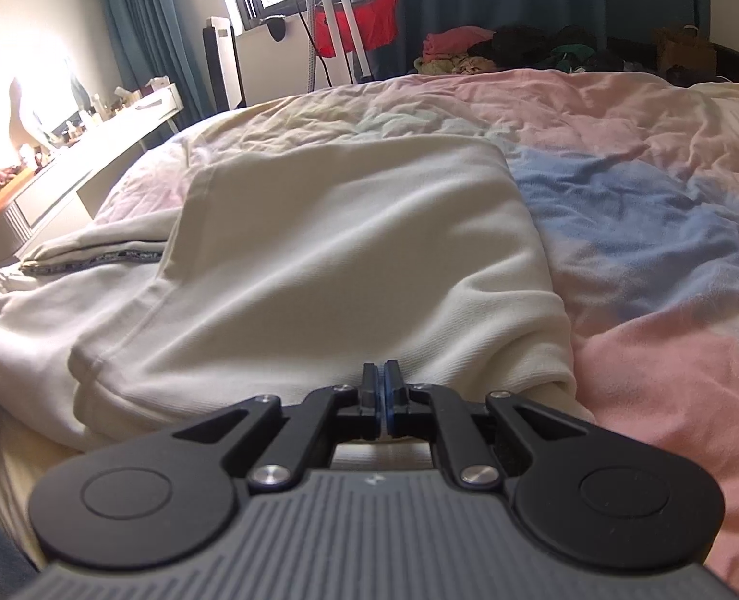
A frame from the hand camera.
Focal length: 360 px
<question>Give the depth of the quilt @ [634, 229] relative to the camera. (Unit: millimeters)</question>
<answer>233</answer>
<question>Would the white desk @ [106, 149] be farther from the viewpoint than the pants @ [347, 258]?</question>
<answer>Yes.</answer>
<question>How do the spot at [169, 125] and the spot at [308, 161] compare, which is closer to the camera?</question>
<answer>spot at [308, 161]</answer>
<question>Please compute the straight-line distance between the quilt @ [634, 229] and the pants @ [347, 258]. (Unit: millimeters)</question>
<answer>237</answer>
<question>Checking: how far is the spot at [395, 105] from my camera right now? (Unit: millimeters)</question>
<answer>470</answer>
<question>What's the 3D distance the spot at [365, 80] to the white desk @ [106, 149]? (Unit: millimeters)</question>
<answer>1094</answer>
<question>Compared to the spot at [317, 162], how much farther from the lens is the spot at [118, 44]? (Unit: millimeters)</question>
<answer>949</answer>
